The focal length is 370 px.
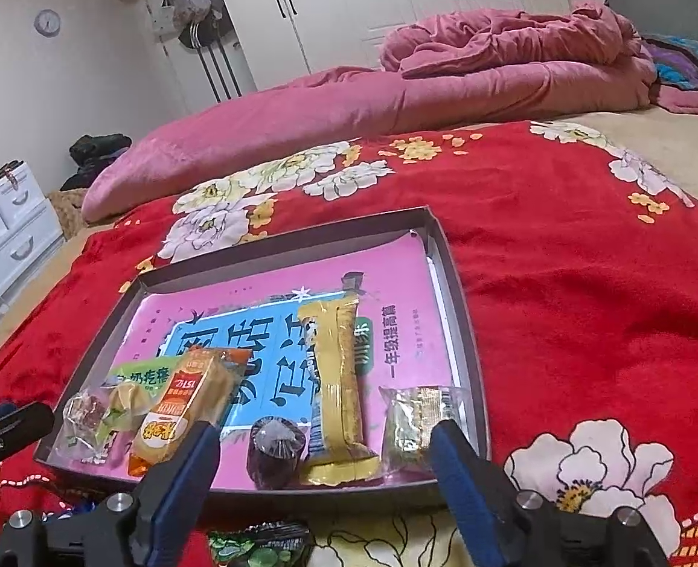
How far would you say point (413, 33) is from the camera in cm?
82.8

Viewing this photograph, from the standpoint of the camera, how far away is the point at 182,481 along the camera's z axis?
0.08 metres

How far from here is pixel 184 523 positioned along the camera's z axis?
7.2 centimetres

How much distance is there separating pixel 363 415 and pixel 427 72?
65.4 centimetres

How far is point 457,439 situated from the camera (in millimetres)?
99

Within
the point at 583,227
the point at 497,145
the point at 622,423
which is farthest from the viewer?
the point at 497,145

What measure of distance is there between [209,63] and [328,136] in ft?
9.89

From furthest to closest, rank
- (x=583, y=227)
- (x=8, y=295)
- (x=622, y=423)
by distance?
(x=8, y=295) → (x=583, y=227) → (x=622, y=423)

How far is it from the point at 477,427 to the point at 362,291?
14.9 cm

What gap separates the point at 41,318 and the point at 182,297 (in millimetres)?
301

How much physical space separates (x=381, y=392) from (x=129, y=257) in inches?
17.81

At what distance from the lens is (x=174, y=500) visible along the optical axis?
7.0 cm

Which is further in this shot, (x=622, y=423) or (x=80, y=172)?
(x=80, y=172)

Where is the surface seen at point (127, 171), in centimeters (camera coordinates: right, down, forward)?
(-49.7, -27.4, 71.5)

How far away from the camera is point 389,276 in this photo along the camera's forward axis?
286 mm

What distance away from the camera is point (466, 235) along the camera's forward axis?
30.1 cm

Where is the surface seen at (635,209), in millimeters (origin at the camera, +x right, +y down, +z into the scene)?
(271, -80, 270)

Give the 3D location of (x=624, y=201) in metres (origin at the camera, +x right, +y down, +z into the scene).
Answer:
(0.269, -0.089, 0.284)

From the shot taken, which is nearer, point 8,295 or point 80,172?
point 8,295

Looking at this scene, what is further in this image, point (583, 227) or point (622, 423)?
point (583, 227)

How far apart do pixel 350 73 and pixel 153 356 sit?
34.94 inches

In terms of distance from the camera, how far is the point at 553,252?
0.25 meters

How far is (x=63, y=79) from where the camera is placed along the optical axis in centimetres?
166.1
